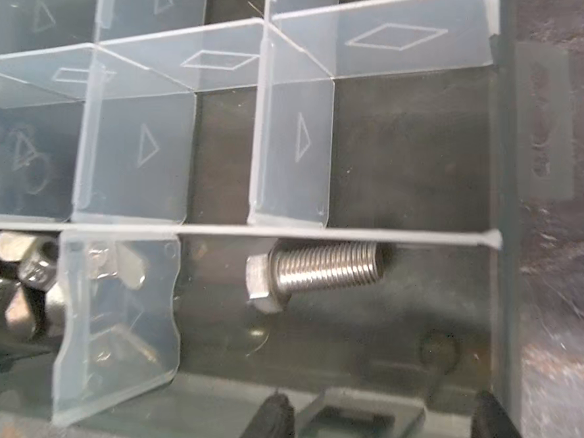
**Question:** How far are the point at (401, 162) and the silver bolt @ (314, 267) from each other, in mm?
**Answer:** 52 mm

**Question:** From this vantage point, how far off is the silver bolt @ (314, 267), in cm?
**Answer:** 17.0 cm

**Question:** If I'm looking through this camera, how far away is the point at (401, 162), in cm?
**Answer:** 17.3 cm

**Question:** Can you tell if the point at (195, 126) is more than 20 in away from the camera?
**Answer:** no

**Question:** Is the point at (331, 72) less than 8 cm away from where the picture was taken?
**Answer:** no

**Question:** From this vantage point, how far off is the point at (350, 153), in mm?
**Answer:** 184 mm

